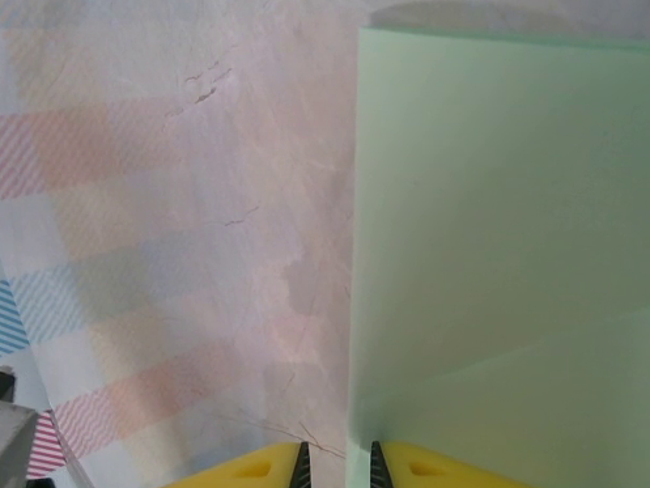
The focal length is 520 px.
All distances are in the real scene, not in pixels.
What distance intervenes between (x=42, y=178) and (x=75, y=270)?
48 mm

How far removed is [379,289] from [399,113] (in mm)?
27

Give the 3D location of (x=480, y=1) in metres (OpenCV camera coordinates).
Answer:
(0.017, -0.026, 0.057)

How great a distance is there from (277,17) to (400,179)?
0.115 ft

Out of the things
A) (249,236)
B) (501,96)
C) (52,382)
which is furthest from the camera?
(52,382)

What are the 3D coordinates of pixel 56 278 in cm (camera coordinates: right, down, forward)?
(-16.1, 2.1, 30.9)

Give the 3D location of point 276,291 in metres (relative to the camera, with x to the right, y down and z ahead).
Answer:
(-0.010, 0.010, 0.109)

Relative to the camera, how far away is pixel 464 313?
0.226 ft

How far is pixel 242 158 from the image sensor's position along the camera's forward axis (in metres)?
0.10

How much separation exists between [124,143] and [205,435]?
0.324 ft

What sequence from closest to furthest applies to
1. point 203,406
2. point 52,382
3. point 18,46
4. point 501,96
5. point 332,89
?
point 501,96
point 332,89
point 203,406
point 18,46
point 52,382

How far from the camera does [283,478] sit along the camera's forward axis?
7.3cm

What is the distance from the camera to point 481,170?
0.06m

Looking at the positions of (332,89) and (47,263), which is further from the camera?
(47,263)

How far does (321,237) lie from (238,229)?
0.096 ft

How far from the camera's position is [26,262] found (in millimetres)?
390

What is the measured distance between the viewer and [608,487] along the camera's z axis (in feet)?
0.20

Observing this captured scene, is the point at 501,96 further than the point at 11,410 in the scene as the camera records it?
No

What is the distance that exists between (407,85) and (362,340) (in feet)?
0.14

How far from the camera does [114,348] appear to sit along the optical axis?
244 millimetres

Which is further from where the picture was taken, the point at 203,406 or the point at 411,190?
the point at 203,406

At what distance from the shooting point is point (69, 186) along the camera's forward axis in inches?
8.65

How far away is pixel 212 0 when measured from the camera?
9.7 cm
